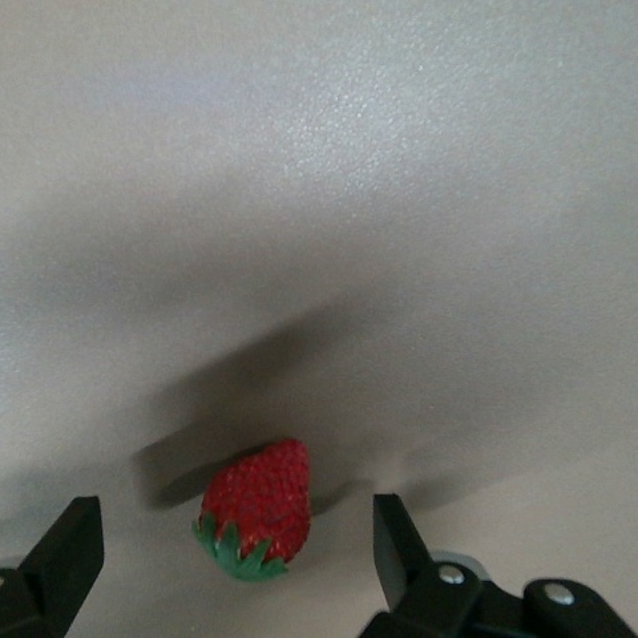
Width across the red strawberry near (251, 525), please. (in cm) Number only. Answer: 3.1
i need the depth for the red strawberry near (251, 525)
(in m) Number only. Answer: 0.138
